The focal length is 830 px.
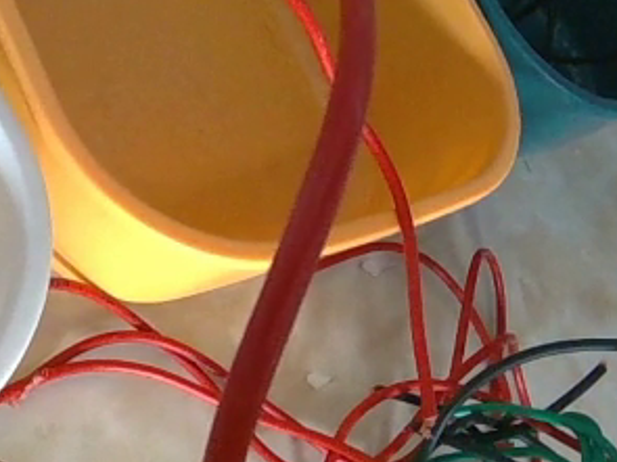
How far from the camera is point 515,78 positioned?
0.29m

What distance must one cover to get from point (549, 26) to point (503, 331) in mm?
179

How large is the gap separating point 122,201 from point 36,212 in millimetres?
19

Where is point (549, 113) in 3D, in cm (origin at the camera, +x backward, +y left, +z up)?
(-30.0, -8.3, 4.1)

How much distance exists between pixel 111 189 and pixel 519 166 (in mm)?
244

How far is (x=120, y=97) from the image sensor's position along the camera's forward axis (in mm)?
257

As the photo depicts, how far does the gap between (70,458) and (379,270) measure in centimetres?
13.2

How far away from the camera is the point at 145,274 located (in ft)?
0.64

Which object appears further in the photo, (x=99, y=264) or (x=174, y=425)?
(x=174, y=425)

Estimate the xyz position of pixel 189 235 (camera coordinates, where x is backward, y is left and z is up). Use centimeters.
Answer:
(-17.3, 2.5, -0.1)

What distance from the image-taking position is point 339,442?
0.24 metres

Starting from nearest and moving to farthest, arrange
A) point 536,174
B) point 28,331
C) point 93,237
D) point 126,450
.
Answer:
point 28,331, point 93,237, point 126,450, point 536,174

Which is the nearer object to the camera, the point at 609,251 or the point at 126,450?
the point at 126,450

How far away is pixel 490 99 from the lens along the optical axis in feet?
0.88

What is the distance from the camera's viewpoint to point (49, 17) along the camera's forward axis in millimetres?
253

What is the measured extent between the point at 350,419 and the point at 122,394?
2.91 inches

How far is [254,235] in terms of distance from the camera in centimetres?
26.6

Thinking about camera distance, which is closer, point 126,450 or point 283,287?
point 283,287

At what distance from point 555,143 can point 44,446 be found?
0.23m

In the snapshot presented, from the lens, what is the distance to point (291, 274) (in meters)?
0.07

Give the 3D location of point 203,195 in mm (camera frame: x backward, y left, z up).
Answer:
(-260, 34, 11)

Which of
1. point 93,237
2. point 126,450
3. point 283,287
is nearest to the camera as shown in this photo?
point 283,287

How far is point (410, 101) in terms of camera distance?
29.1cm
